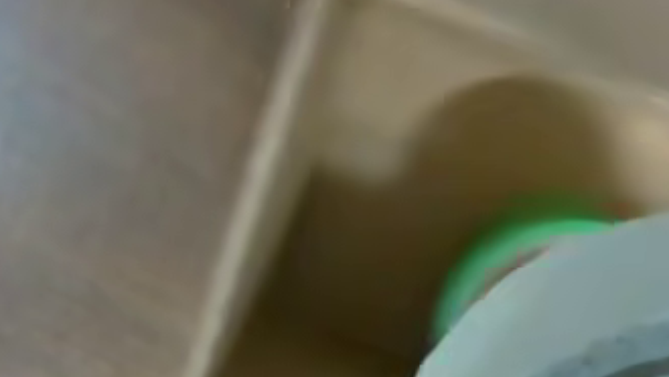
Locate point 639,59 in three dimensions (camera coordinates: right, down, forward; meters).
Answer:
(0.076, -0.032, 0.159)

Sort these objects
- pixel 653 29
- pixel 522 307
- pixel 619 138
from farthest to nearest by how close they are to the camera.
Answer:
pixel 619 138 > pixel 653 29 > pixel 522 307

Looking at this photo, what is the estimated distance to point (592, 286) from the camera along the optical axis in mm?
69

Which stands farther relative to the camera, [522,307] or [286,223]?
[286,223]

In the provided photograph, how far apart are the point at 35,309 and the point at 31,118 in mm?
81

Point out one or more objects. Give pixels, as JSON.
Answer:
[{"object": "container", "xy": [260, 223]}]

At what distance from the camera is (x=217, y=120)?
0.269 metres

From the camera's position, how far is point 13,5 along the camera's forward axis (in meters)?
0.270

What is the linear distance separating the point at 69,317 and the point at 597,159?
23.0 centimetres

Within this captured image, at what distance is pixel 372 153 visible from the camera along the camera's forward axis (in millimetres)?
264

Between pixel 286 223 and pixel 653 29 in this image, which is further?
pixel 286 223

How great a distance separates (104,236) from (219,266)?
0.160ft

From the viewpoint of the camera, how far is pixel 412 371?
0.272 m

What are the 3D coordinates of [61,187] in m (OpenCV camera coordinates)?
(-0.109, 0.000, 0.282)

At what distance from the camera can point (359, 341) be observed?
0.278 m

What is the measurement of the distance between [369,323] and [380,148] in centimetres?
7.4

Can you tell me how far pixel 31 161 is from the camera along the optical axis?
0.922ft

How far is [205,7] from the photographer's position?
0.262 meters
